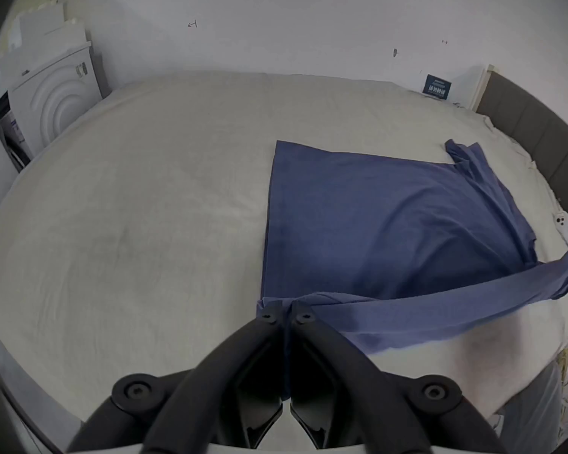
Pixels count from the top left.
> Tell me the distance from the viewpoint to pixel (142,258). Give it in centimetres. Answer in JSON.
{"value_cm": 25.0}
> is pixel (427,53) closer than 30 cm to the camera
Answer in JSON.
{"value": false}
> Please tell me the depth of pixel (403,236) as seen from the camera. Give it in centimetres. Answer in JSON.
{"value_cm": 28.4}
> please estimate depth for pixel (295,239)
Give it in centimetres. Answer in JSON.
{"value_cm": 28.0}
